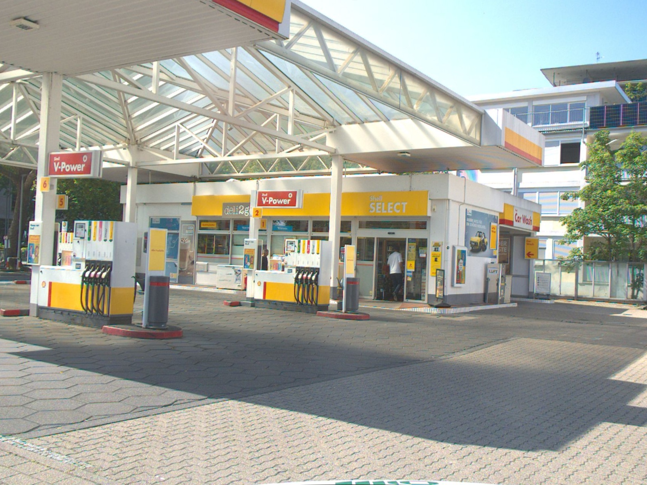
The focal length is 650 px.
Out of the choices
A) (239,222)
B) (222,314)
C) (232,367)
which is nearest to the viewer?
(232,367)

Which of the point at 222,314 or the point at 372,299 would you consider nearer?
the point at 222,314

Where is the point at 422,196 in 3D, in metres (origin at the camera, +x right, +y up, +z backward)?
(3.33, 1.48, -21.83)

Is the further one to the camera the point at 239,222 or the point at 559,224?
the point at 559,224

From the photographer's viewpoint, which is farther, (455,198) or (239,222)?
(239,222)

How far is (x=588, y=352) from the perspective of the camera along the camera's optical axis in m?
12.0

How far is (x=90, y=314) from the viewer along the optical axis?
12733 millimetres

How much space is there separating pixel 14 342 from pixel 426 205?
47.4 ft

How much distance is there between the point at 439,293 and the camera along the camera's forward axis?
21.1m

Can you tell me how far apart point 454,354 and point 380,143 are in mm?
11597

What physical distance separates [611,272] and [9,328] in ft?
95.9

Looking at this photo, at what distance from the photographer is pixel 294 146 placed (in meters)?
24.2

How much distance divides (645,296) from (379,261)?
14.1 metres

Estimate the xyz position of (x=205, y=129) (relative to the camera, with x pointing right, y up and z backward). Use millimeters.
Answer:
(-5214, 4767, -29041)

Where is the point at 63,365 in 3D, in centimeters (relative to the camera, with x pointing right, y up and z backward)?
(-330, -149, -847)

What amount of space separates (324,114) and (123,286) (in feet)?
38.2

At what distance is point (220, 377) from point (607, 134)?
3128 cm

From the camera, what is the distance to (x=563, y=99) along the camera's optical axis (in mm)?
39810

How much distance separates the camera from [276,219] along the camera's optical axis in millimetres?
25838

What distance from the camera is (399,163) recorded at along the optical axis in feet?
80.7

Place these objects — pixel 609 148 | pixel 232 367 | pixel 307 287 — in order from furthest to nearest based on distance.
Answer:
pixel 609 148 > pixel 307 287 > pixel 232 367

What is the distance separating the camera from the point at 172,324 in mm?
12478

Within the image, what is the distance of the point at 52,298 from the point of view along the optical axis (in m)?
13.5
